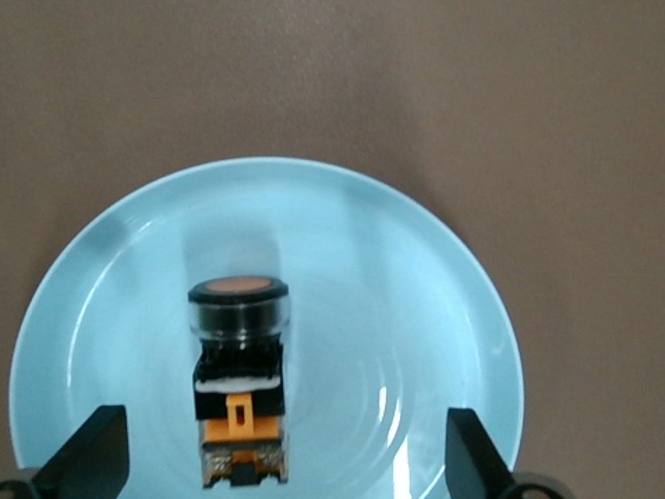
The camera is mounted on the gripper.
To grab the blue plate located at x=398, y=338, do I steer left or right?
right
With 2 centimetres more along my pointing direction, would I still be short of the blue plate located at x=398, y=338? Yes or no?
yes
